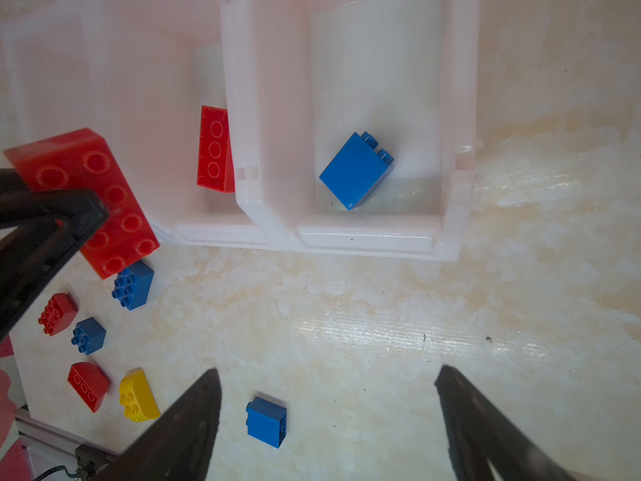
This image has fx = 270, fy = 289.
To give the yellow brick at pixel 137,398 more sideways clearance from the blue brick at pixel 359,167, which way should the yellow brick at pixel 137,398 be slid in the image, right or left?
left
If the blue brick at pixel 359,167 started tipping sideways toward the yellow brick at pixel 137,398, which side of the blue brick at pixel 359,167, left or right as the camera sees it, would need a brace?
left
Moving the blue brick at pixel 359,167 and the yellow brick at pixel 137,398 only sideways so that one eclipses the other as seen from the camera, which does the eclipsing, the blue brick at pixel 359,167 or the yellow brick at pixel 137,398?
the blue brick
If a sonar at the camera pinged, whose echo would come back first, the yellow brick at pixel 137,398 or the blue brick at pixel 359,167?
the blue brick
